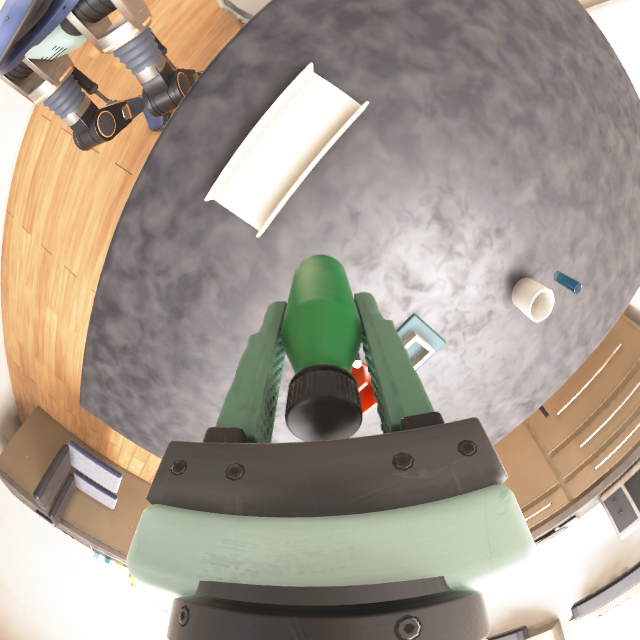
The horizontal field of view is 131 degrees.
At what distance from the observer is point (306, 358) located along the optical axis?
0.106 m

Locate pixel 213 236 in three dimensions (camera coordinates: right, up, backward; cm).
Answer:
(-15.1, 11.8, -36.5)

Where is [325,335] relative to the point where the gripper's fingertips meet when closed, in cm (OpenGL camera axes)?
(0.1, -1.3, 5.7)

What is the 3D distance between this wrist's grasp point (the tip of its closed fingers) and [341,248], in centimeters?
23.0

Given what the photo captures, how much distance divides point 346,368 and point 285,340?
33 mm

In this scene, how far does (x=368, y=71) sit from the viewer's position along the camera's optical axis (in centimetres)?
25.9

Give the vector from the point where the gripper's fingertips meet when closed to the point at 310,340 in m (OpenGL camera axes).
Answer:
(-0.005, -0.015, 0.058)

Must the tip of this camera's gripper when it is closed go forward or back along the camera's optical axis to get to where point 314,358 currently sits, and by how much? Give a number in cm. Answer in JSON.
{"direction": "back", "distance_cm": 6.5}

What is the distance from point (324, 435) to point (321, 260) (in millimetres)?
123

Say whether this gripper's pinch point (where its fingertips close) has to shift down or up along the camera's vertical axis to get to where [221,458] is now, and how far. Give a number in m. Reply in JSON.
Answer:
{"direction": "down", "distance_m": 0.039}

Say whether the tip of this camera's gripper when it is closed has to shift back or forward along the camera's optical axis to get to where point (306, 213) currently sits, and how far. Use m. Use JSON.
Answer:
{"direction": "forward", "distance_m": 0.186}

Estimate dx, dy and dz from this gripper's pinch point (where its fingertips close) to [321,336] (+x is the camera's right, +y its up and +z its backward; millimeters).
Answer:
(0, -13, 57)

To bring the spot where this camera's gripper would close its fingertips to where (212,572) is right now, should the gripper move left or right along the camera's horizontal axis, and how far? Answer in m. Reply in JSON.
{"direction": "left", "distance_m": 0.020}

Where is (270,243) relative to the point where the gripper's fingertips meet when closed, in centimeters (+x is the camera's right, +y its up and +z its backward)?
(-6.9, 9.9, -20.4)

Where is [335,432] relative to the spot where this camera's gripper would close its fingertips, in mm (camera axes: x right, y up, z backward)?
(4, -45, 78)

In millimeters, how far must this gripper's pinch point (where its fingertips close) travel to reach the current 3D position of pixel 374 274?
247

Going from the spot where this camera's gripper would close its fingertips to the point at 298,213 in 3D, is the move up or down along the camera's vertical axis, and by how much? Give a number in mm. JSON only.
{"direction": "up", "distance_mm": 136}

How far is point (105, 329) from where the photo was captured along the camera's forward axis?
0.435 meters

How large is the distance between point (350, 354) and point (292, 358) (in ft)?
0.078

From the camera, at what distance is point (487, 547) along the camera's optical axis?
0.031m
